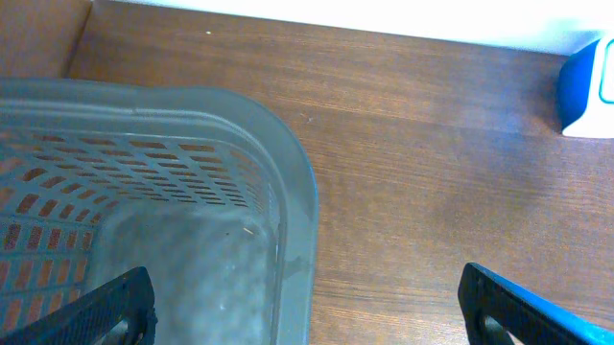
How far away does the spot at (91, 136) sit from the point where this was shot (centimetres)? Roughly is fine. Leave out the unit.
21
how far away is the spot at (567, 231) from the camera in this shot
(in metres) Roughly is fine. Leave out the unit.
0.44
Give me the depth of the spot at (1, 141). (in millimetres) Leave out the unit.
225
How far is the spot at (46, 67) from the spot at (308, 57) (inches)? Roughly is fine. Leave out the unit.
15
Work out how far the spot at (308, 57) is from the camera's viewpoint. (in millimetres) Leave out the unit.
505
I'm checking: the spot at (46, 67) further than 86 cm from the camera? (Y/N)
N
